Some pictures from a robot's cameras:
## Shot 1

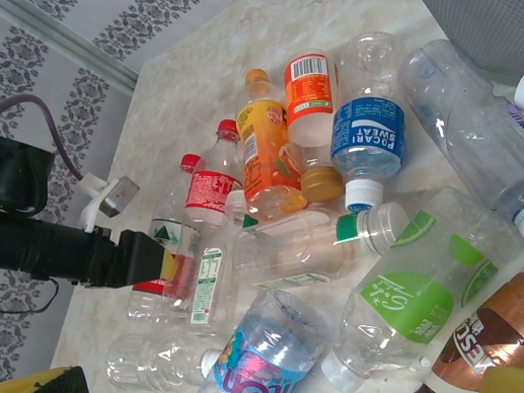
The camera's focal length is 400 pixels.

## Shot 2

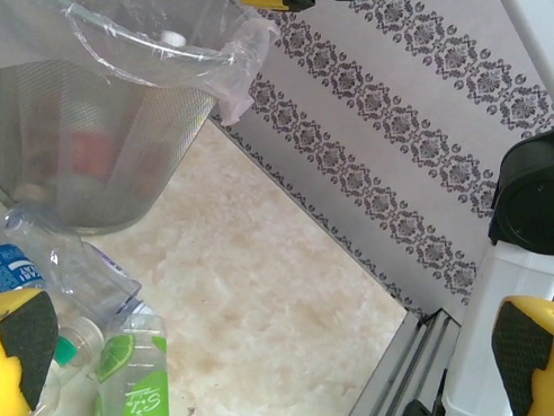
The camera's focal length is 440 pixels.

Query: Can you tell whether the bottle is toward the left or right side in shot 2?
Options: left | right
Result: left
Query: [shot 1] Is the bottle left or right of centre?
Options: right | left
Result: right
